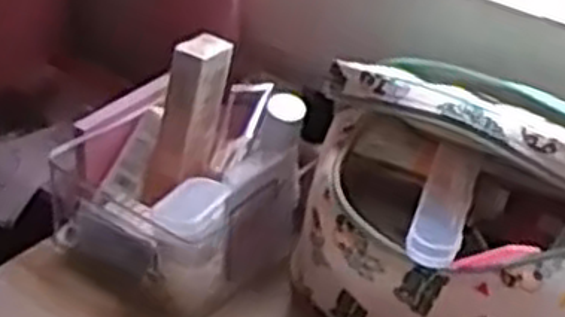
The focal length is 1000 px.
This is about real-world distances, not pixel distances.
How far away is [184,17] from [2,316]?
1.276 ft

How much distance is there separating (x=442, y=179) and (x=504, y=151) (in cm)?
5.6

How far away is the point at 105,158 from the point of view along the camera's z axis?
74.2 centimetres

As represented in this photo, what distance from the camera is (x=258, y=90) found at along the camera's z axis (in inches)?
31.45

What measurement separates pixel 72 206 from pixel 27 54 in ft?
0.719

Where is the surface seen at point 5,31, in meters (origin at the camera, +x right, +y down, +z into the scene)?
(-0.245, -0.112, 0.877)

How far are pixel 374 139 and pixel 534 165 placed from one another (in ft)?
0.415

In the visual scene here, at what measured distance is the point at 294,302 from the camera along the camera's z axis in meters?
0.679

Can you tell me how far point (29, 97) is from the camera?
0.852m

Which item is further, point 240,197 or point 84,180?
point 84,180

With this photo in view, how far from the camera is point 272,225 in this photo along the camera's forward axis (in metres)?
0.704

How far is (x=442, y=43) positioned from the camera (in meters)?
0.743

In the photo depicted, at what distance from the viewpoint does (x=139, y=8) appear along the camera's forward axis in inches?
36.29

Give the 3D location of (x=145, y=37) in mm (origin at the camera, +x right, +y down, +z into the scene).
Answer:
(-129, -113, 936)

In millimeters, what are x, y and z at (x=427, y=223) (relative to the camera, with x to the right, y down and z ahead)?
(83, 38, 579)

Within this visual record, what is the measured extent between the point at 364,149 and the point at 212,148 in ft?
0.481

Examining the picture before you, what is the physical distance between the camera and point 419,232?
1.863ft

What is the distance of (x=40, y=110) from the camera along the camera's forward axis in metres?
0.842

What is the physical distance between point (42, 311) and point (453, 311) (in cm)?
26.5
